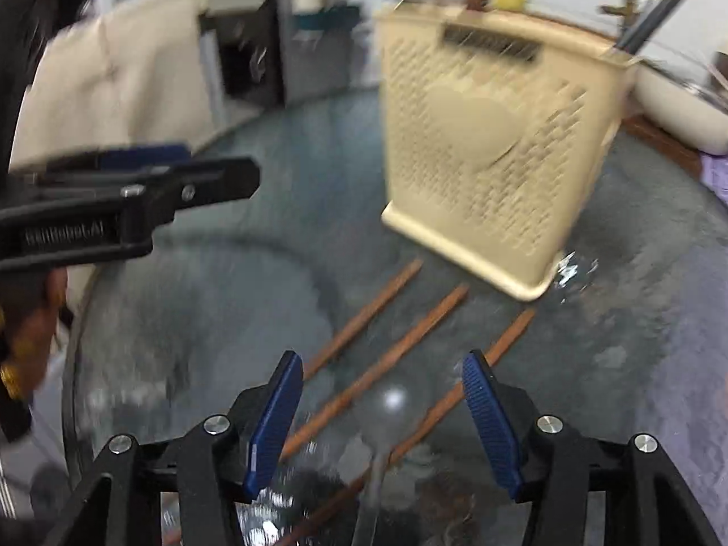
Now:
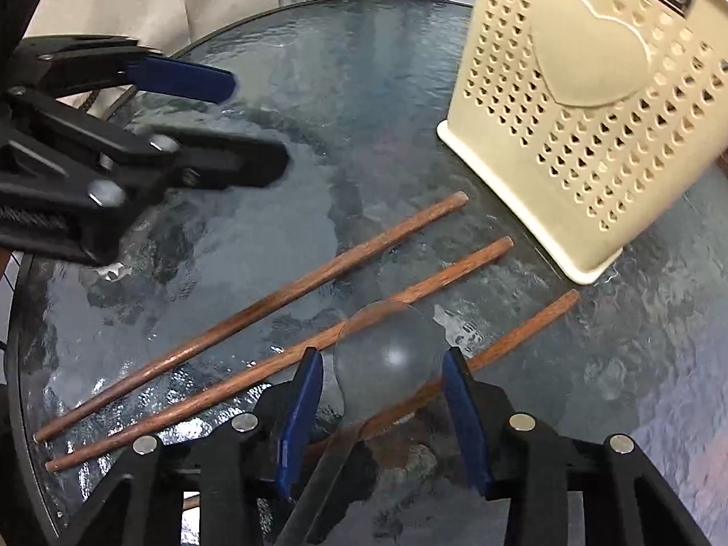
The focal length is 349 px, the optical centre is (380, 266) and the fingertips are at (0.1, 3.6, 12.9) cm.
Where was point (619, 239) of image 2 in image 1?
[543, 258]
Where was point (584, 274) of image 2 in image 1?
[531, 291]
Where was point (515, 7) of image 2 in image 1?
[415, 100]
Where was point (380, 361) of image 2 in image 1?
[387, 405]
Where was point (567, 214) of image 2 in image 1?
[502, 249]
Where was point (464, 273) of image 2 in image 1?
[436, 321]
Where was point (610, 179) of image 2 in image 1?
[522, 212]
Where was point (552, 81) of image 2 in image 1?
[460, 150]
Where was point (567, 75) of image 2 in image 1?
[468, 143]
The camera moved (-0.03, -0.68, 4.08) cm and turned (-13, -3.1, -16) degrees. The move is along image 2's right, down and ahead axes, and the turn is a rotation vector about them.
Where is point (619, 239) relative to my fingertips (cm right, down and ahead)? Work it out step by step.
Same point in image 1: (543, 258)
Lens distortion: too large to triangulate
Depth by eye ≈ 13.2 cm
Right of the camera ≈ 10.9 cm
Down from the camera ≈ -1.2 cm
Offset = (right, down, depth) - fingertips = (10.9, -1.2, 13.2) - (0.1, 3.6, 12.9) = (10.8, -4.8, 0.3) cm
Would the fingertips close on that exact spot? no
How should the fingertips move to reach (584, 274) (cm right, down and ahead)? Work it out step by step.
Same point in image 1: (531, 291)
Lens distortion: too large to triangulate
Depth by eye ≈ 16.1 cm
Right of the camera ≈ 10.7 cm
Down from the camera ≈ 0.5 cm
Offset = (right, down, depth) - fingertips = (10.7, 0.5, 16.1) - (0.1, 3.6, 12.9) = (10.6, -3.1, 3.2) cm
Would the fingertips close on that exact spot? no
